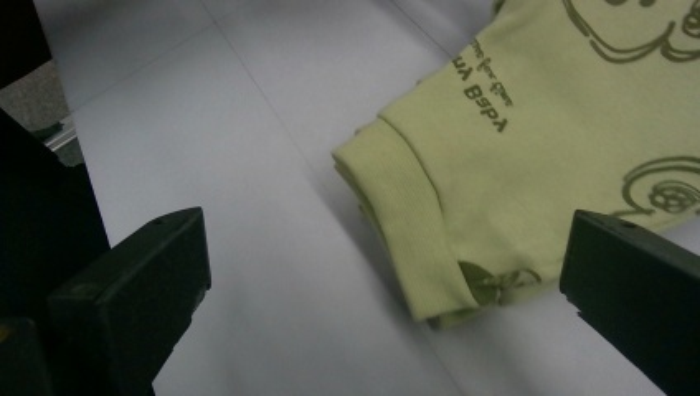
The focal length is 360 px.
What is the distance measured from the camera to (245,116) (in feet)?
0.642

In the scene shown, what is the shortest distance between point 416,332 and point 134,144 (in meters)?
0.181

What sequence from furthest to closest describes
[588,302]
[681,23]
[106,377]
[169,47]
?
[169,47]
[681,23]
[588,302]
[106,377]

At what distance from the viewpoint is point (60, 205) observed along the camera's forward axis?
0.226 m

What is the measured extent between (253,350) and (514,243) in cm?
11.2

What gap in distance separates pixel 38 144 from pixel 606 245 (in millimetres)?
500

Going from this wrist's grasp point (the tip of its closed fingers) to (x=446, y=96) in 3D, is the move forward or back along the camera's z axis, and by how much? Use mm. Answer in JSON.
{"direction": "forward", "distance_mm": 22}

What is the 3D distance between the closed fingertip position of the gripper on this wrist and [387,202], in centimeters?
0.9

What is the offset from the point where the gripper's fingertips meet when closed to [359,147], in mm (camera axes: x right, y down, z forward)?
(-5, -24, 11)

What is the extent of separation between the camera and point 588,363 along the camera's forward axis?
128 millimetres

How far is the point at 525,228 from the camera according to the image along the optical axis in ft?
0.394

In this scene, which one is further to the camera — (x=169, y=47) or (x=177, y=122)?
(x=169, y=47)

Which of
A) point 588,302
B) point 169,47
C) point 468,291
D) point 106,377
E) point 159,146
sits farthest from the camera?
point 169,47

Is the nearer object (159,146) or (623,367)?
(623,367)

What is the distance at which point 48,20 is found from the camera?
0.847 feet

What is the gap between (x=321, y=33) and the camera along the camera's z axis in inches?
8.16

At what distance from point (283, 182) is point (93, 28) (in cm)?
19.4

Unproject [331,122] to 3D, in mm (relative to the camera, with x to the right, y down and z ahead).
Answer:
(-9, -38, 185)

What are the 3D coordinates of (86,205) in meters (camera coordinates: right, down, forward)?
(-0.173, 0.005, 0.235)

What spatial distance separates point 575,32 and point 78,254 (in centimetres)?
27.3

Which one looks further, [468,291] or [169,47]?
[169,47]

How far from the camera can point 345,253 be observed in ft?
0.520

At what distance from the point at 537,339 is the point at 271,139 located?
0.488 ft

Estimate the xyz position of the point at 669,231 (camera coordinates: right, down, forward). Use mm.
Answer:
(124, 13, 138)

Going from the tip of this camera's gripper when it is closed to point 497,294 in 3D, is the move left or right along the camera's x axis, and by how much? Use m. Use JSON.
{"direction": "right", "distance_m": 0.038}

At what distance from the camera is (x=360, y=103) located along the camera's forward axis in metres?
0.186

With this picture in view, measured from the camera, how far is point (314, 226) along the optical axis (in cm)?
16.6
